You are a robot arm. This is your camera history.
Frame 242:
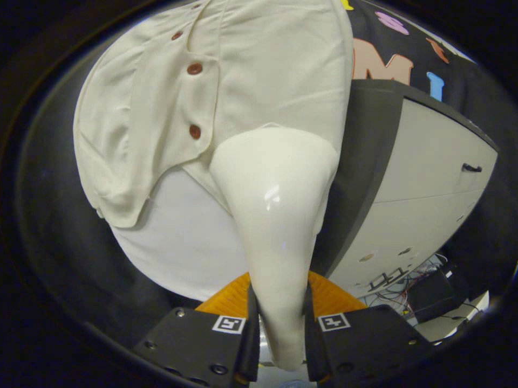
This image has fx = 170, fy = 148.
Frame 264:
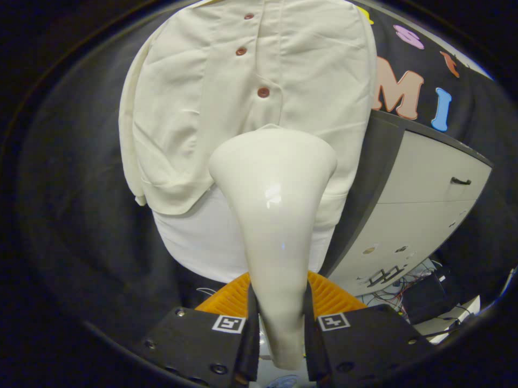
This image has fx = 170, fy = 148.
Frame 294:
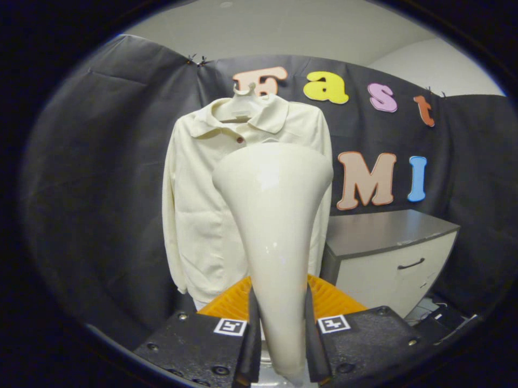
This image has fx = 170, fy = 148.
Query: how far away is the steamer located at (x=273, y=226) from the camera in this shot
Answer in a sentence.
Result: In this image, the depth of the steamer located at (x=273, y=226) is roughly 10.7 cm.
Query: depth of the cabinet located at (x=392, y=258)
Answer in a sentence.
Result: The distance from the camera to the cabinet located at (x=392, y=258) is 32.1 cm.
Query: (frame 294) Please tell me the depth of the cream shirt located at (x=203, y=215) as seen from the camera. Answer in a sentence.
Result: From where the picture was taken, the cream shirt located at (x=203, y=215) is about 37.1 cm away.
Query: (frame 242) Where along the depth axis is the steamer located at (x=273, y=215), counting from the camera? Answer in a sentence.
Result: The steamer located at (x=273, y=215) has a depth from the camera of 10.2 cm.
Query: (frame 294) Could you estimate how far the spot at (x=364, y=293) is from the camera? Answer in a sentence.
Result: Judging by eye, the spot at (x=364, y=293) is 34.5 cm from the camera.
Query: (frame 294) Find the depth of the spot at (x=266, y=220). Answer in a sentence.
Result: The camera depth at the spot at (x=266, y=220) is 10.8 cm.
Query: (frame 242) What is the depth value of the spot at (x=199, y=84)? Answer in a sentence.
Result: Looking through the camera, the spot at (x=199, y=84) is about 11.4 cm away.
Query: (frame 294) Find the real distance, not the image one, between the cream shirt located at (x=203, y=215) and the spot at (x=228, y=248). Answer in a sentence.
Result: The estimated distance from the spot at (x=228, y=248) to the cream shirt located at (x=203, y=215) is 10.0 cm.
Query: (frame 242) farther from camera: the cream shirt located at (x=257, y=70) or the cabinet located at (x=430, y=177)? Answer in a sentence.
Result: Comparing how far the cream shirt located at (x=257, y=70) and the cabinet located at (x=430, y=177) are from the camera, the farther is the cabinet.
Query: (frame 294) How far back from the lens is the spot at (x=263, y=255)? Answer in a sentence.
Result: The spot at (x=263, y=255) appears at a camera distance of 10.6 cm.
